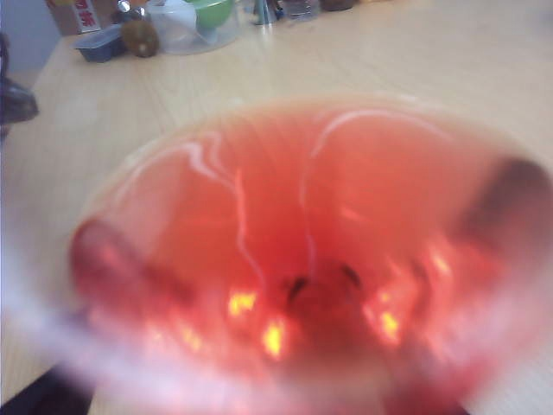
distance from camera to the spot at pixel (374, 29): 65.2 centimeters
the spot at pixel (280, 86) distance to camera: 50.1 centimeters
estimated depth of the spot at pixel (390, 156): 33.9 centimeters
